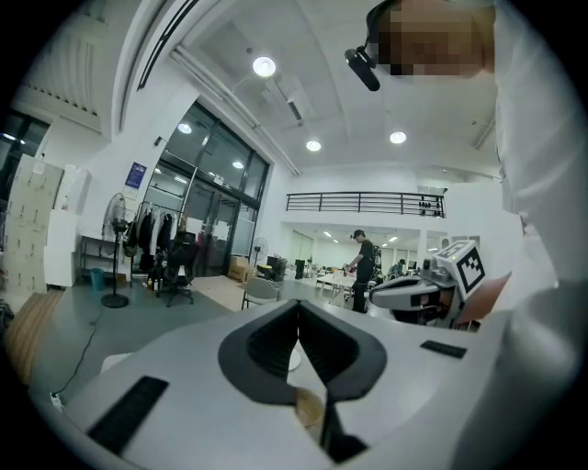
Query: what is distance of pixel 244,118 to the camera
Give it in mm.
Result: The depth of pixel 244,118 is 3360 mm.
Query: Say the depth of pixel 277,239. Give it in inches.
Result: The distance from the camera to pixel 277,239 is 216.5 in.
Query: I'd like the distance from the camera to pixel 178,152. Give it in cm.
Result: The z-distance from the camera to pixel 178,152 is 237.8 cm.
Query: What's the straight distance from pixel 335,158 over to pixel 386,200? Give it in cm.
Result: The real-world distance between pixel 335,158 and pixel 386,200 is approximately 252.4 cm.
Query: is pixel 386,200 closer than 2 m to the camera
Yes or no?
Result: no
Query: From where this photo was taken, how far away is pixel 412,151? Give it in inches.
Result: From the lens, pixel 412,151 is about 140.9 in away.
